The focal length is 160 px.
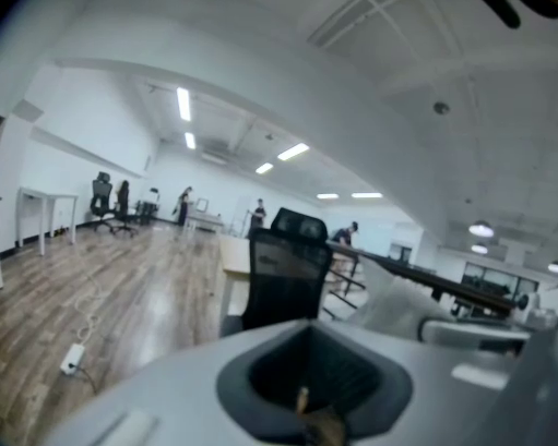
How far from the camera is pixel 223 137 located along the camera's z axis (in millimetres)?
4799

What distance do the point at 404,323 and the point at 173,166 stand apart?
685.9 centimetres

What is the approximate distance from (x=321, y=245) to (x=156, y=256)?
111.29 inches

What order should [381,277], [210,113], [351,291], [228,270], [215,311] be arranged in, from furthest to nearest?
[210,113], [351,291], [215,311], [228,270], [381,277]

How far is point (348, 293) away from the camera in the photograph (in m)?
2.687

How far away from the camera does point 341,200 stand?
5.896m

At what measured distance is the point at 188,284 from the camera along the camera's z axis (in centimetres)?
194.2

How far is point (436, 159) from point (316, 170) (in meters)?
3.396

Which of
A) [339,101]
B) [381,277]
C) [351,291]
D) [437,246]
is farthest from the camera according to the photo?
[437,246]

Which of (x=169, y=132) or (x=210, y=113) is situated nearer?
(x=210, y=113)

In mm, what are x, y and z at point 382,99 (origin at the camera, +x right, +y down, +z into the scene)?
(1548, -2038, 1996)

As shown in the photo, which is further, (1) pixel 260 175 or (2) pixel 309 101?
(1) pixel 260 175

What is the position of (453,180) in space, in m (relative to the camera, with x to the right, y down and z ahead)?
(4.265, -1.229, 2.706)

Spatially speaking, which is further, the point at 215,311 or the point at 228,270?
the point at 215,311

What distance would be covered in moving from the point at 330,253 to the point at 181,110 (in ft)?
13.116

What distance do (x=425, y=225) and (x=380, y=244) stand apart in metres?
1.864

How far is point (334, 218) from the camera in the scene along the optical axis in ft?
19.002

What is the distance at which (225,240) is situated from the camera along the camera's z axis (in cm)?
156.9

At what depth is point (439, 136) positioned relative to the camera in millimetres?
2014

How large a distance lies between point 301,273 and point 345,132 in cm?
194.8

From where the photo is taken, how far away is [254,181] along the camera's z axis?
6.301 metres

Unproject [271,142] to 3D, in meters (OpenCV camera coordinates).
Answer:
(-0.254, -2.267, 4.456)

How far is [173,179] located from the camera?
17.658 feet
